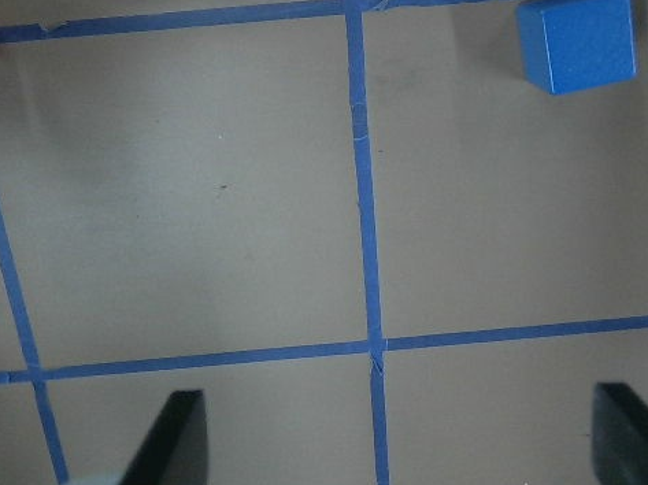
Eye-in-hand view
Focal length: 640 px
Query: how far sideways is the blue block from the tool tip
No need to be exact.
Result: right 114 mm
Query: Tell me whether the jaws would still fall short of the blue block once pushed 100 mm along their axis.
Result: yes
